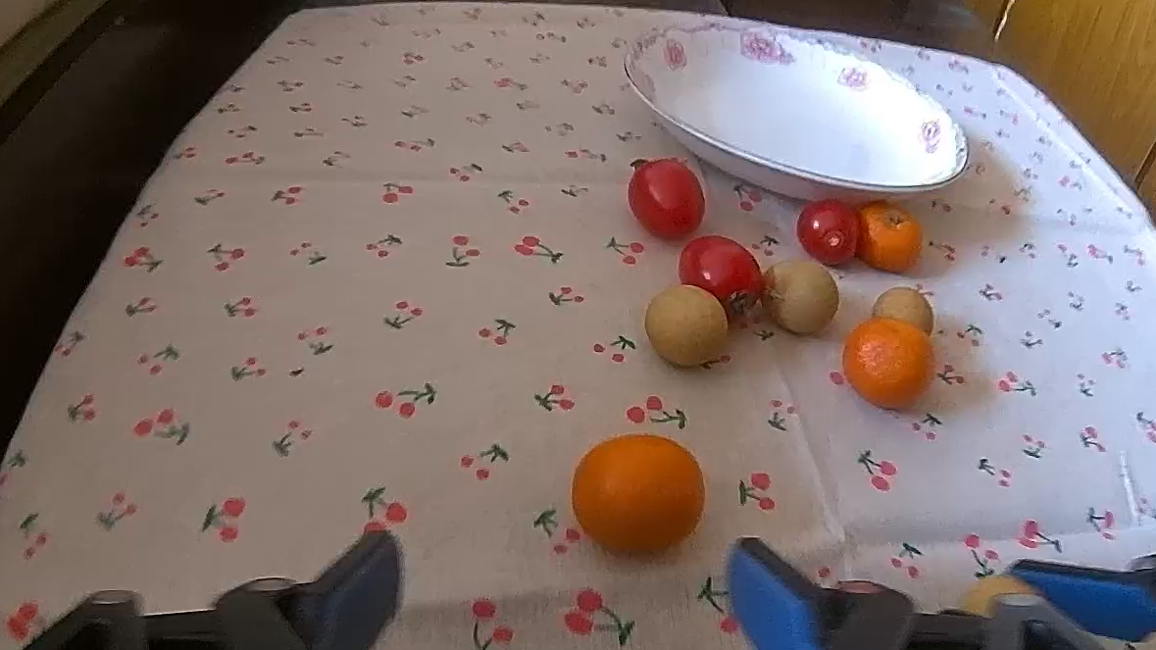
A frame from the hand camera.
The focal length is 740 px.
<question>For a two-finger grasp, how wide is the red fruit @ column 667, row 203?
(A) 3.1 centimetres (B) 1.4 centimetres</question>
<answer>A</answer>
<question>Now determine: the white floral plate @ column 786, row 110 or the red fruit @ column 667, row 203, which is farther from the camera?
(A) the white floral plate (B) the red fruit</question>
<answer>A</answer>
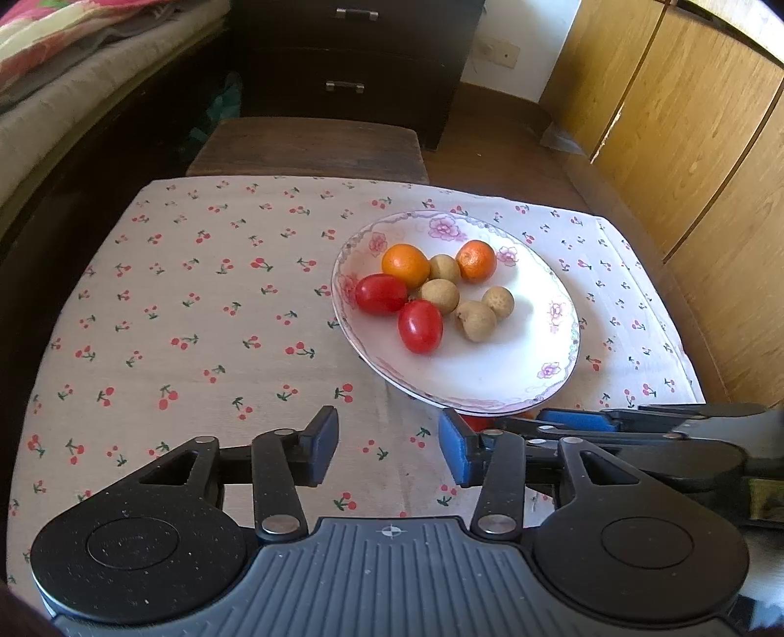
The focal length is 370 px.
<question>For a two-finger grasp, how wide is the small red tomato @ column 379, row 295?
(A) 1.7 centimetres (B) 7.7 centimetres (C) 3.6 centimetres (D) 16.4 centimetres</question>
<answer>C</answer>
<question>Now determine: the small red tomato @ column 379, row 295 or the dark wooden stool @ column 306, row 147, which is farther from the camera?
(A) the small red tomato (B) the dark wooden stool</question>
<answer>B</answer>
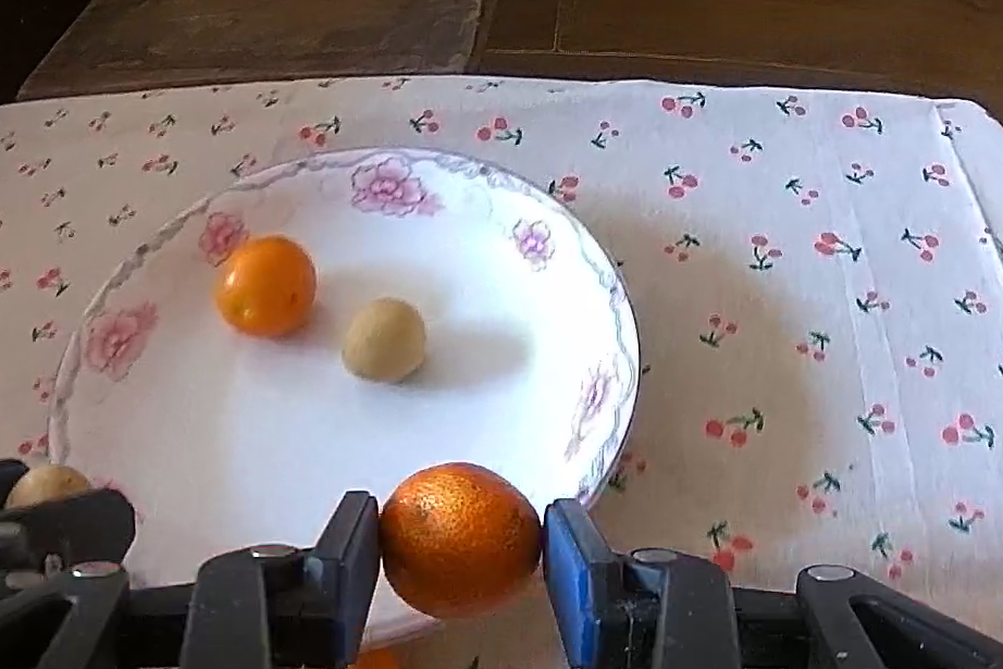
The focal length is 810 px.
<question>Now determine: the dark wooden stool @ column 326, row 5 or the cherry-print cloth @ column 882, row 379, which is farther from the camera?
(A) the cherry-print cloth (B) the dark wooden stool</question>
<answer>B</answer>
